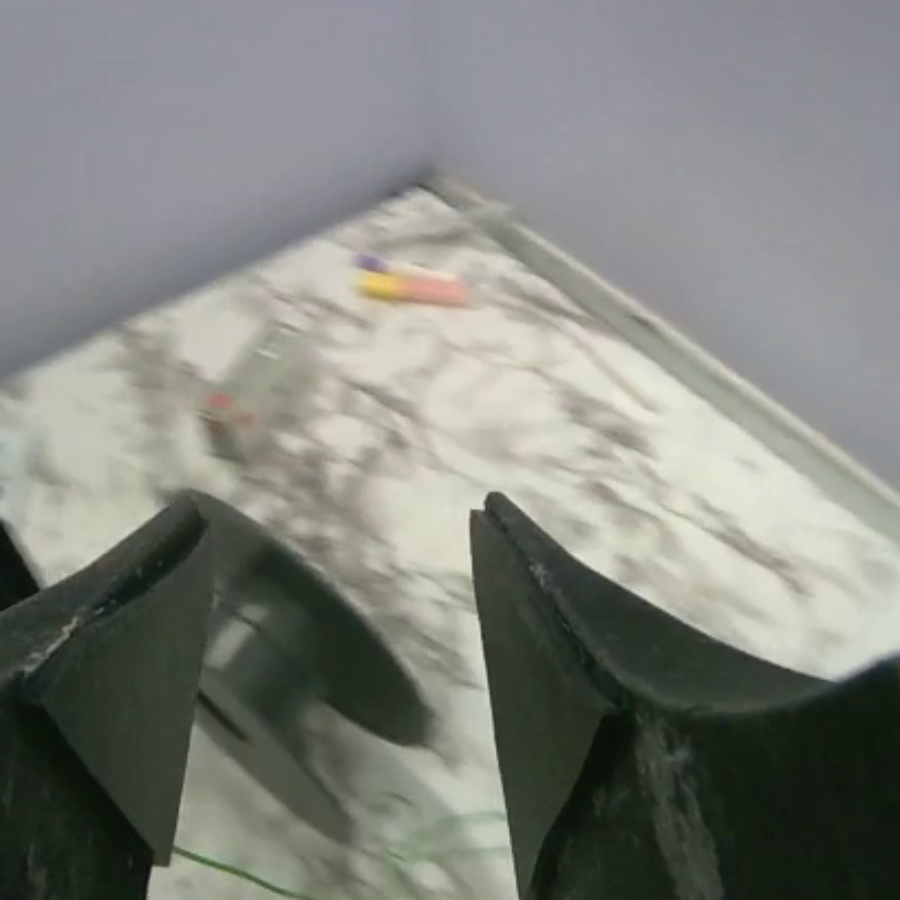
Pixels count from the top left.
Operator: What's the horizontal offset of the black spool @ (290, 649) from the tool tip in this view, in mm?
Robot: left by 36
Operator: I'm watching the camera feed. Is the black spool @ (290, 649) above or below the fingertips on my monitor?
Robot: below
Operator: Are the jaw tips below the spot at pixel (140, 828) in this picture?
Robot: no
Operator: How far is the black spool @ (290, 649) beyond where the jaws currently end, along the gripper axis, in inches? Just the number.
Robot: 4.3
